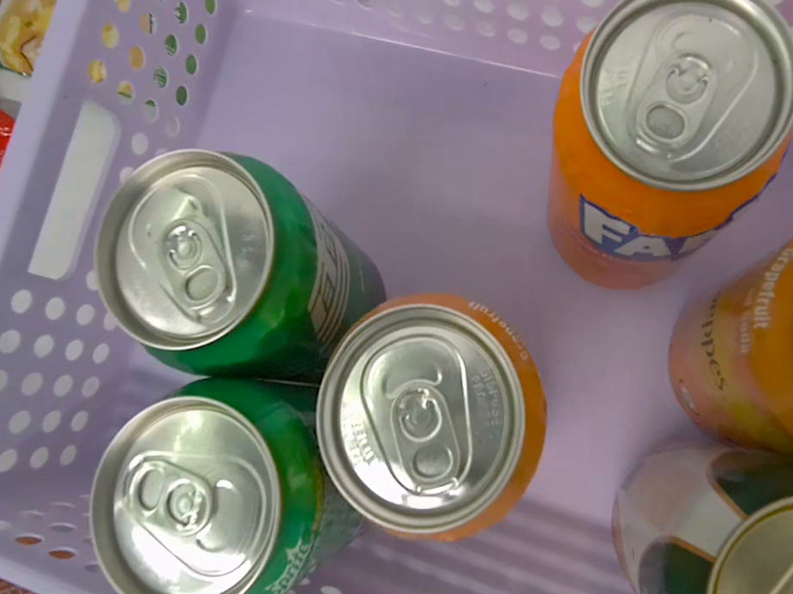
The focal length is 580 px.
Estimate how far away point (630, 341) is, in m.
0.254
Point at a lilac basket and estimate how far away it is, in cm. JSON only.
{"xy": [328, 21], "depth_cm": 29.0}
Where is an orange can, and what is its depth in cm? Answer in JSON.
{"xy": [676, 104], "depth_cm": 15.1}
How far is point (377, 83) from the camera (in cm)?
28.7
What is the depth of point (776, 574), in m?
0.134
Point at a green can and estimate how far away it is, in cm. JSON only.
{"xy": [237, 283], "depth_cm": 16.3}
